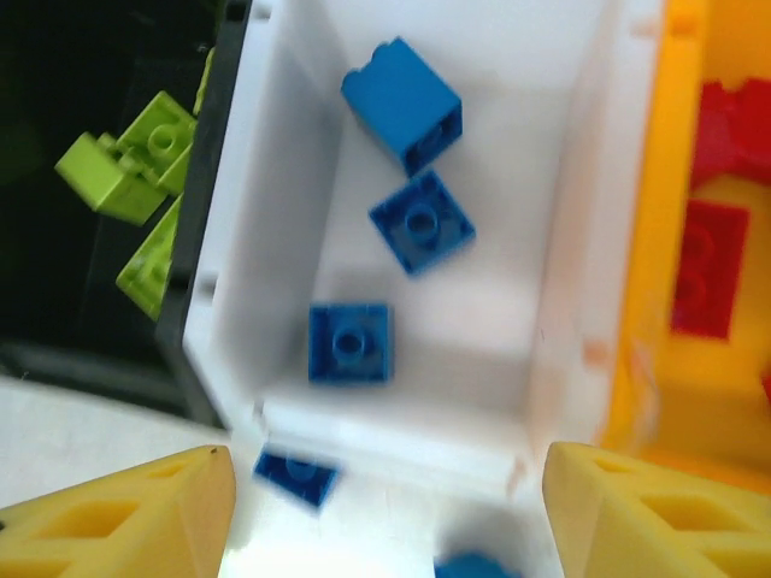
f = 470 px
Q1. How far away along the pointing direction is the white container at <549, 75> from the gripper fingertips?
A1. Roughly 14.5 cm ahead of the tips.

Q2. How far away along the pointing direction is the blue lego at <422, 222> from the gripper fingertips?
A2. Roughly 11.4 cm ahead of the tips.

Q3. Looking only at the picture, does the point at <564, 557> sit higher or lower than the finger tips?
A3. In the picture, the point at <564, 557> appears lower than the finger tips.

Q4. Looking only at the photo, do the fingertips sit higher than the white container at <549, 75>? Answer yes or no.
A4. No.

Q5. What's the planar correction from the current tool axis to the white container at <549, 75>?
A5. Go 6.8 cm to the right and 6.7 cm up.

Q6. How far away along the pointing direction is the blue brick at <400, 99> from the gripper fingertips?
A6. Roughly 13.0 cm ahead of the tips.

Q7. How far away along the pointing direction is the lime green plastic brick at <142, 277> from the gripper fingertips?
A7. Roughly 13.1 cm ahead of the tips.

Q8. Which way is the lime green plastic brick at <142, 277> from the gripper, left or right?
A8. Left for the lime green plastic brick at <142, 277>.

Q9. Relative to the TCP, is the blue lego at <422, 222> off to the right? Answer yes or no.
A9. yes

